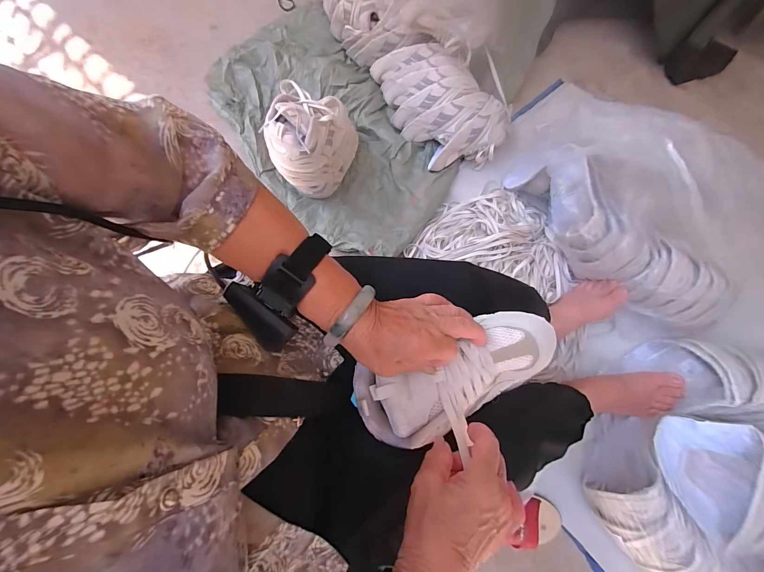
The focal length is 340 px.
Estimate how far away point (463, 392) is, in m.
0.329
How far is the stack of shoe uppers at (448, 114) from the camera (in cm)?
83.5
